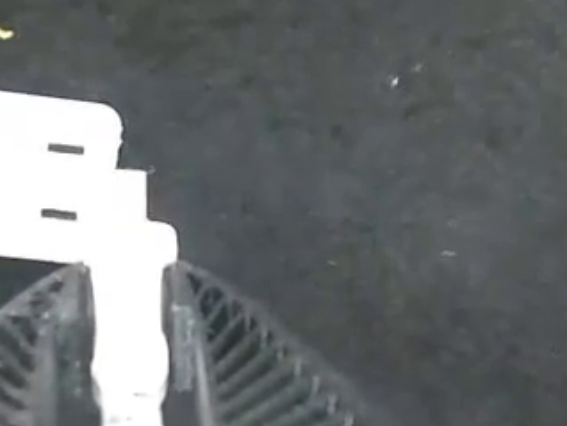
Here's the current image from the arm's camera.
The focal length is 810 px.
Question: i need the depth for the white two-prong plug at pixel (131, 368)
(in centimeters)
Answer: Looks like 12.1 cm.

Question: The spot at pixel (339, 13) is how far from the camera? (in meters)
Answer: Close to 0.163 m.

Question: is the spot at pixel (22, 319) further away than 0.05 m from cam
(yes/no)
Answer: yes

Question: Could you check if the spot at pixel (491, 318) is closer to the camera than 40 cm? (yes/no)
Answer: yes

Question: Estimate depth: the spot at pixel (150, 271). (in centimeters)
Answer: Close to 12.7 cm.

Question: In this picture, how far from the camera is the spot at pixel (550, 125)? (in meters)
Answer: The spot at pixel (550, 125) sits about 0.173 m away.

